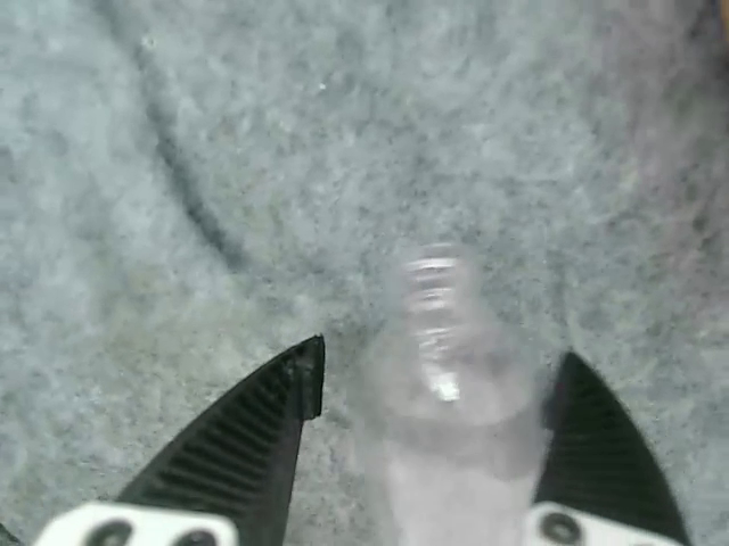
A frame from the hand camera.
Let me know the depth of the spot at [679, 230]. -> 5.0 in
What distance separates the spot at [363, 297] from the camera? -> 5.2 in
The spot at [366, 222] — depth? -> 4.9 in
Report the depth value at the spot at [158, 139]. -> 4.5 in
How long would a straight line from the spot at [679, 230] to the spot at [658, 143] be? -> 0.9 in
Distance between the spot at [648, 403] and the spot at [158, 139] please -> 5.8 in
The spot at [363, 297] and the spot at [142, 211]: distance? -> 2.3 in
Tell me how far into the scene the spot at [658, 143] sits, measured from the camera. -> 4.6 in
